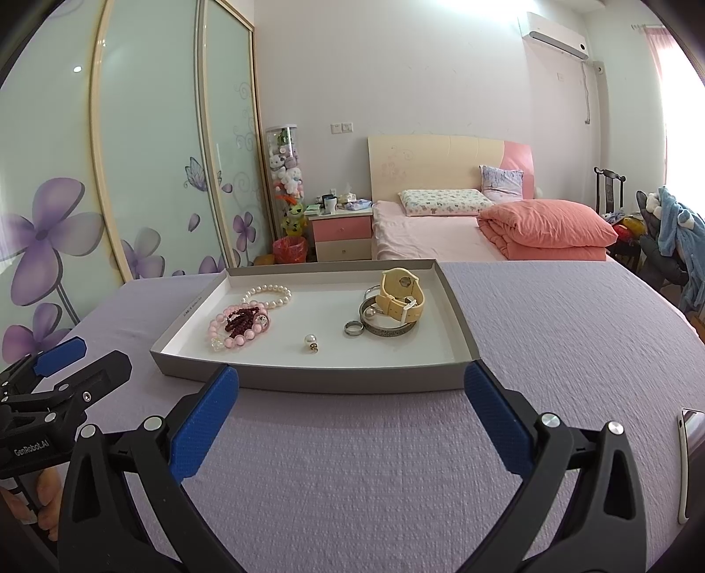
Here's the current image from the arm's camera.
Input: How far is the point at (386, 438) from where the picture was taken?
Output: 7.1 inches
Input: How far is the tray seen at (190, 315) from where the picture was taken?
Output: 12.2 inches
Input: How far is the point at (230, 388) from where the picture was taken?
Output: 3.9 inches
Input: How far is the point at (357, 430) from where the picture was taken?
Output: 7.4 inches
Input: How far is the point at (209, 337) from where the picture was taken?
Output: 11.3 inches
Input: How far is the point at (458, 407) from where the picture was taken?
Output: 7.7 inches
